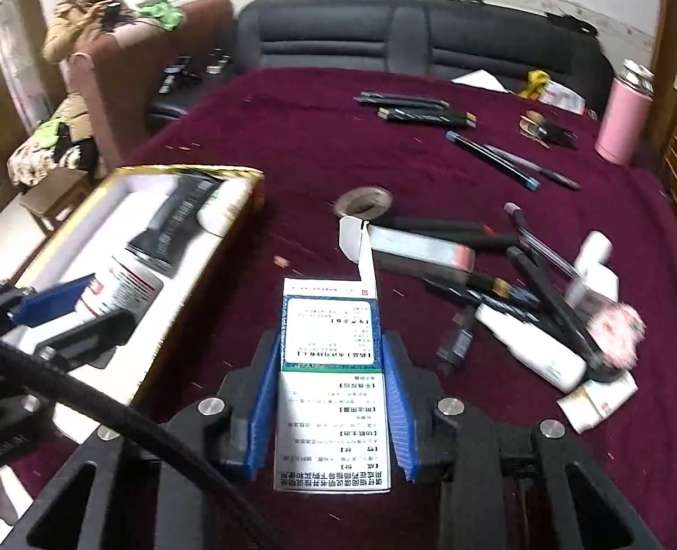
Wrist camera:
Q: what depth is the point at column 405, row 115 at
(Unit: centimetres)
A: 48.4 centimetres
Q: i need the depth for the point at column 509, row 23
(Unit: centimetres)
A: 102.4 centimetres
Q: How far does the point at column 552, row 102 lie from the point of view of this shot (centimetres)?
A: 96.8 centimetres
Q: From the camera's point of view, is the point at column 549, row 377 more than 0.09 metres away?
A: Yes
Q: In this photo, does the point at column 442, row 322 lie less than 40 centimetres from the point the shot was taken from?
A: Yes
